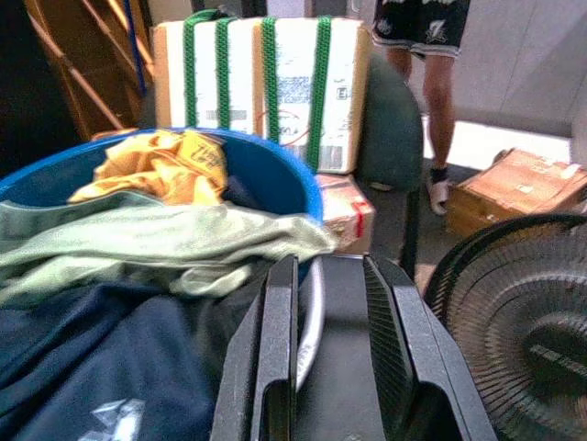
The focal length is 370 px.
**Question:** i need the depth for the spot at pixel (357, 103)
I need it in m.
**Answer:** It's about 0.455 meters away.

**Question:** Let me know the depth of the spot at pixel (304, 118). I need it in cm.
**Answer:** Roughly 46.2 centimeters.

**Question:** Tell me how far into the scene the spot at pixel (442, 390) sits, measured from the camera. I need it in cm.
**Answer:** Close to 6.4 centimeters.

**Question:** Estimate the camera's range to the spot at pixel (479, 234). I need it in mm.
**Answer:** The depth is 458 millimeters.

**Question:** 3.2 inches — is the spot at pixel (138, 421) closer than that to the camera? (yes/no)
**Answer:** no

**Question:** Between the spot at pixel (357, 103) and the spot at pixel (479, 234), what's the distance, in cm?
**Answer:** Roughly 22.1 centimeters.

